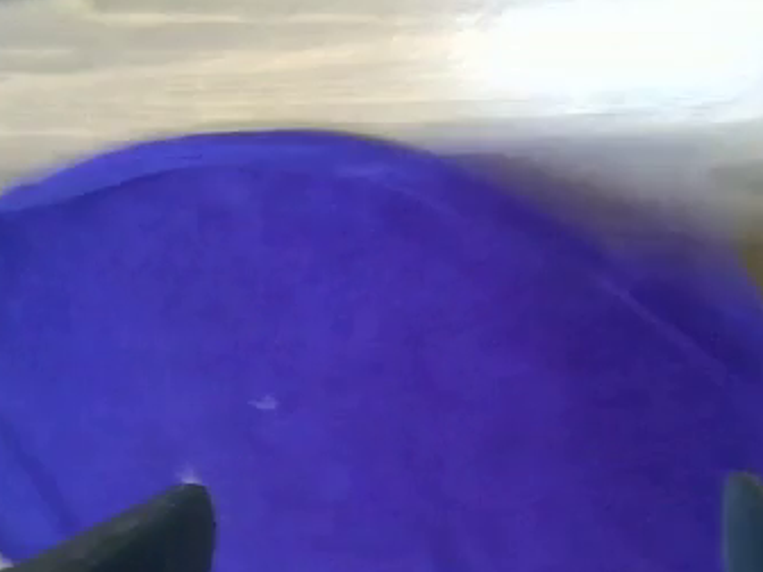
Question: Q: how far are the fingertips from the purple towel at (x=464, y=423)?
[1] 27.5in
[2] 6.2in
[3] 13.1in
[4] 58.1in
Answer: 2

